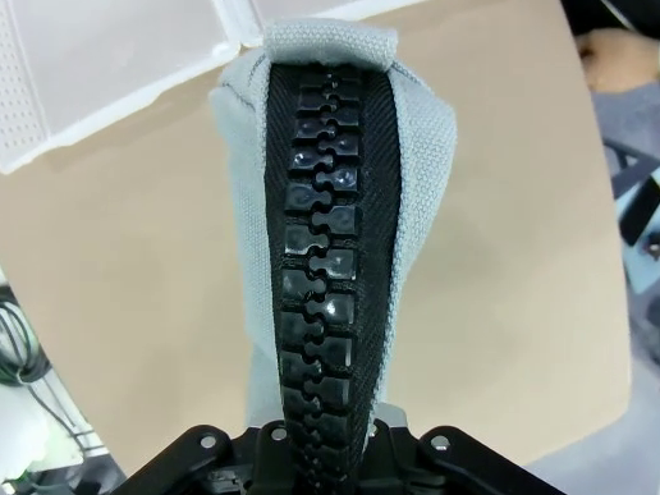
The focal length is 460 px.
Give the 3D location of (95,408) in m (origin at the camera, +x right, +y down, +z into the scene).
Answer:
(-0.255, 0.175, 0.441)

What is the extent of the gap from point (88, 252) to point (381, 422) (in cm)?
36.7

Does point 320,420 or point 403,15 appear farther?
point 403,15

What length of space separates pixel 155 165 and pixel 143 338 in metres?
0.166

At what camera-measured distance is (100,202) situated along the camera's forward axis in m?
0.382

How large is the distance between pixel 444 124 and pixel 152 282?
0.360 metres

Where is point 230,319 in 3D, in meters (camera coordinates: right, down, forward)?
(-0.090, 0.065, 0.416)

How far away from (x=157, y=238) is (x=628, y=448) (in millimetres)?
2137

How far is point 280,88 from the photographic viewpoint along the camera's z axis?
0.296 ft

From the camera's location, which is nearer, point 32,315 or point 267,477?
point 267,477

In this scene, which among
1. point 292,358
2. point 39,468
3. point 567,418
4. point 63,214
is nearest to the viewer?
point 292,358

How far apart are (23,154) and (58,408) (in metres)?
0.436

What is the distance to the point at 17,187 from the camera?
1.225ft

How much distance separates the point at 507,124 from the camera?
1.232 ft

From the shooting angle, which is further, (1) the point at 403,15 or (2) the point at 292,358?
(1) the point at 403,15

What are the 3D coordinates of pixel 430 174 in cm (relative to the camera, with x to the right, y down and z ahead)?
(2.2, -1.6, 9.9)

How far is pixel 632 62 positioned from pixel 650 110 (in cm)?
118.1

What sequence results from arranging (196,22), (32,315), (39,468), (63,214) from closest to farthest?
(196,22)
(63,214)
(32,315)
(39,468)

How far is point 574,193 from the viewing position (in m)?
0.394

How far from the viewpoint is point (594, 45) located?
418 mm

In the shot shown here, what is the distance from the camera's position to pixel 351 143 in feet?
0.278

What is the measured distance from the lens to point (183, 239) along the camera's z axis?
39.4cm

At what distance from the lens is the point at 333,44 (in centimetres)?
9.2
